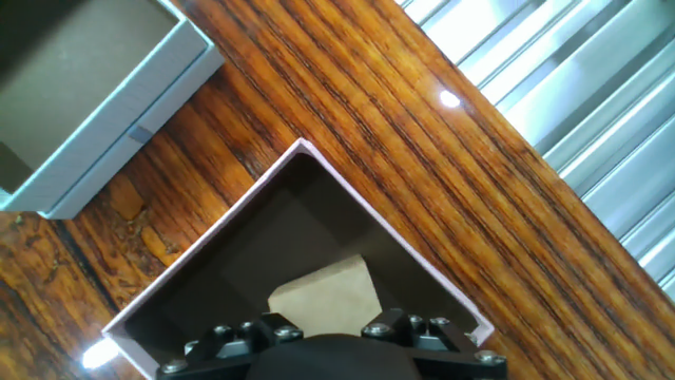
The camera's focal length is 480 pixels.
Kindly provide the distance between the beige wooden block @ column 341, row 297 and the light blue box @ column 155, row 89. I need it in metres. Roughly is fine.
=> 0.17 metres
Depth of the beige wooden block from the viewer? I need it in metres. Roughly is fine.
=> 0.26 metres
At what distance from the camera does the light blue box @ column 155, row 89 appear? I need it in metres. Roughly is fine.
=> 0.29 metres
